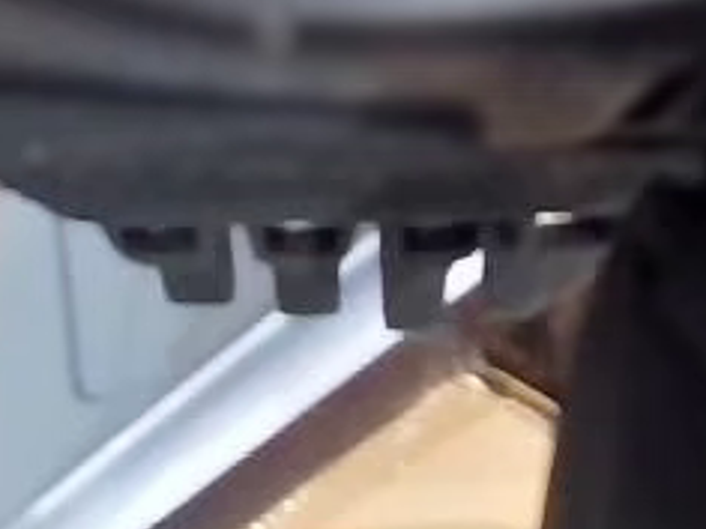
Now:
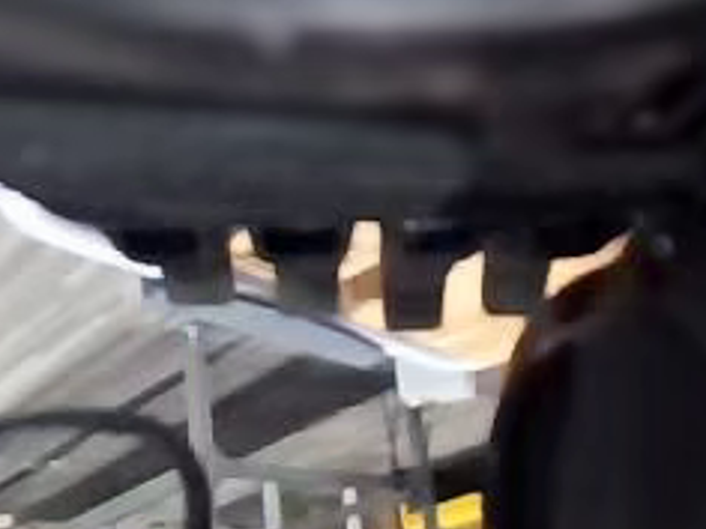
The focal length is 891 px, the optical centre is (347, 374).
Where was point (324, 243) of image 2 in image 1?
on the gripper
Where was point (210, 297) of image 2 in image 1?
on the gripper
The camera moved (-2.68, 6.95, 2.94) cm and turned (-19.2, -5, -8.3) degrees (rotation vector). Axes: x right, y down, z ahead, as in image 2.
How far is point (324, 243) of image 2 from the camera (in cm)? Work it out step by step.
Match in image 1: it moves with the camera, so can't triangulate
Depth ≈ 10.6 cm
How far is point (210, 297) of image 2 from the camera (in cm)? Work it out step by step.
Match in image 1: it moves with the camera, so can't triangulate
Depth ≈ 11.3 cm
